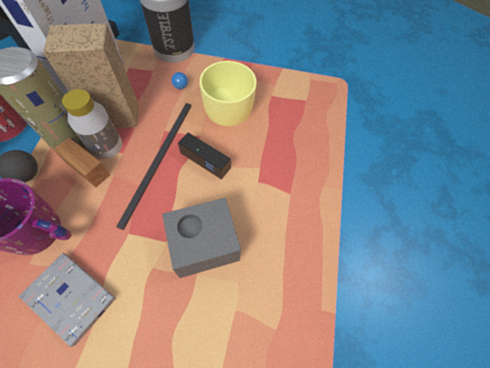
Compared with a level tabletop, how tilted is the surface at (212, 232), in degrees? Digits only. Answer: 0
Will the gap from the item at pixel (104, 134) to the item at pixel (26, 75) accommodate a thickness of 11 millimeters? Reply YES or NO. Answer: NO
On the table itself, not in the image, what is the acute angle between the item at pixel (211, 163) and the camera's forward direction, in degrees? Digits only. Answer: 60
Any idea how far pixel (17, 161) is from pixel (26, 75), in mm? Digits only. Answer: 114
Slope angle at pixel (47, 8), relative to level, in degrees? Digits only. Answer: 90
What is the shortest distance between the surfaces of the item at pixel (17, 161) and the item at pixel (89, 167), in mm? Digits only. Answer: 28
